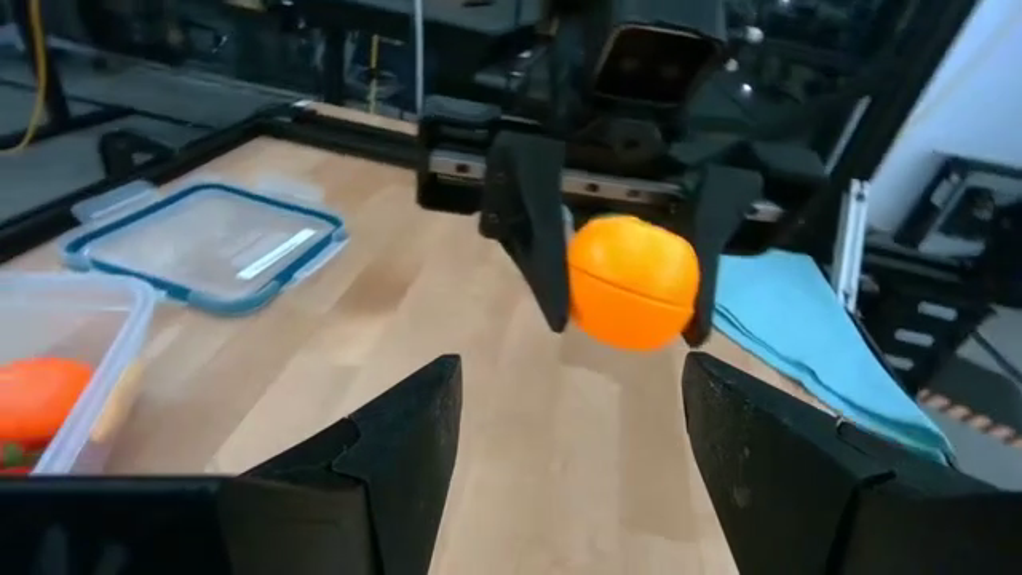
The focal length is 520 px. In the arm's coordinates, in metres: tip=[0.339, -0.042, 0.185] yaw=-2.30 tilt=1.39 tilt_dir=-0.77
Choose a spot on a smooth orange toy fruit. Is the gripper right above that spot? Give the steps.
Smooth orange toy fruit: at (633, 262)
Where the gripper would land: below the image
Gap right in the image ≈ 0.034 m
Gap up in the image ≈ 0.081 m
Image right, in the arm's axes = (cos(yaw), sin(yaw)) = (cos(-2.30), sin(-2.30)) = (-0.666, -0.746)
Image up, in the arm's axes = (-sin(yaw), cos(yaw)) = (0.746, -0.666)
Move = gap right × image right + gap up × image up = 0.034 × (-0.666, -0.746) + 0.081 × (0.746, -0.666) = (0.038, -0.079) m
New position = tip + move = (0.339, -0.042) + (0.038, -0.079) = (0.377, -0.121) m
Length of the move = √(0.038² + (-0.079)²) = 0.088 m
Lined up (within 0.02 m)? 0.088 ≥ 0.02, so no
